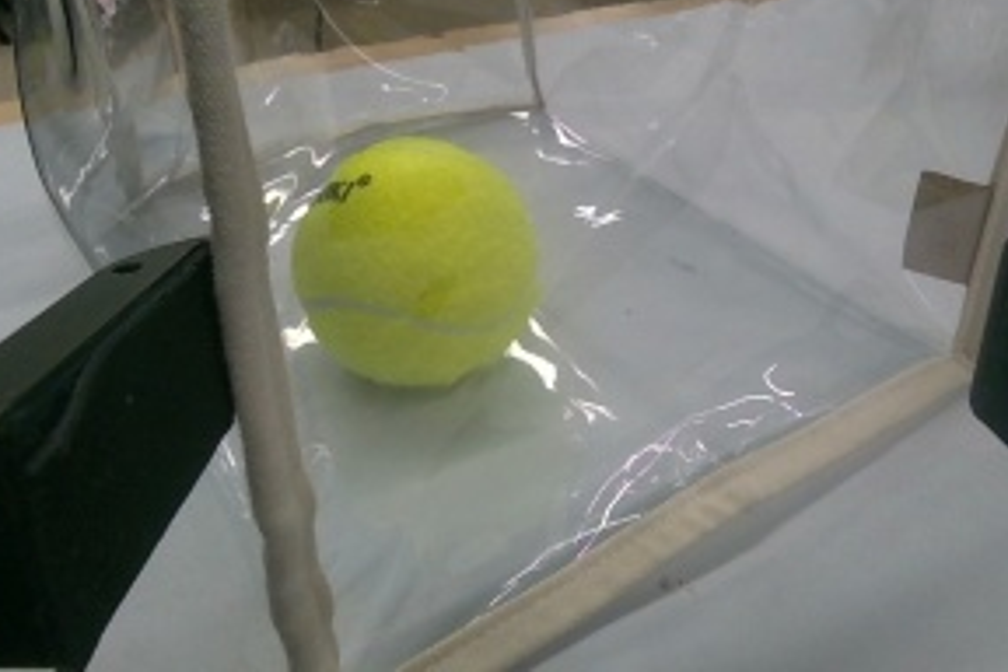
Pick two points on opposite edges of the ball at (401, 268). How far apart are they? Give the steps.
Actual size ≈ 6.5 cm
Edge pixels: (309, 315), (525, 207)
Apparent size = √((525 − 309)² + (315 − 207)²) = 241 px
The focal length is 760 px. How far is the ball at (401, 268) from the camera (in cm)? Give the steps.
Distance from the camera = focal length × actual size ÷ apparent size = 760 × 6.5 ÷ 241 = 20.5 cm
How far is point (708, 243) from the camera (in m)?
0.29
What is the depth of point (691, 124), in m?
0.40
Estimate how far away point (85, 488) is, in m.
0.06
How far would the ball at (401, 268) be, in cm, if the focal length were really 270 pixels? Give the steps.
Distance from the camera = focal length × actual size ÷ apparent size = 270 × 6.5 ÷ 241 = 7.3 cm
